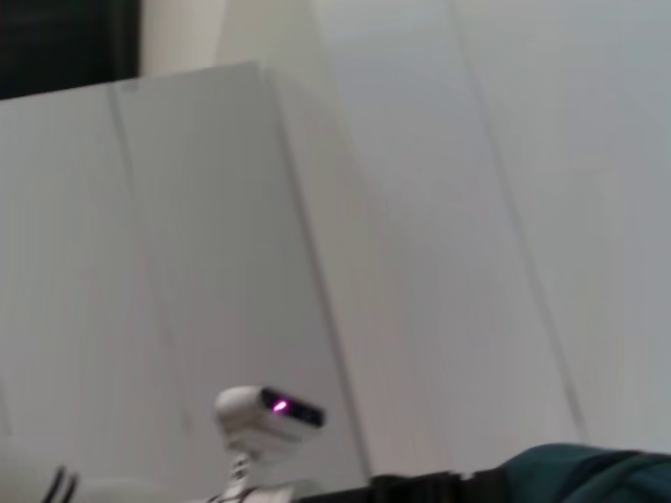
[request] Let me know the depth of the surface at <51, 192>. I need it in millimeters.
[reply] 1476 millimeters
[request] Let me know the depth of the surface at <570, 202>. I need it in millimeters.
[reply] 714 millimeters
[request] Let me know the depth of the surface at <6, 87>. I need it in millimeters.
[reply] 3929 millimeters
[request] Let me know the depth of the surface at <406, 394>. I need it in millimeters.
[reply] 1271 millimeters
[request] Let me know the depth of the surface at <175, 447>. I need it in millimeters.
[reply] 1440 millimeters
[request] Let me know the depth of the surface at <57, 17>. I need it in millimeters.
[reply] 3891 millimeters
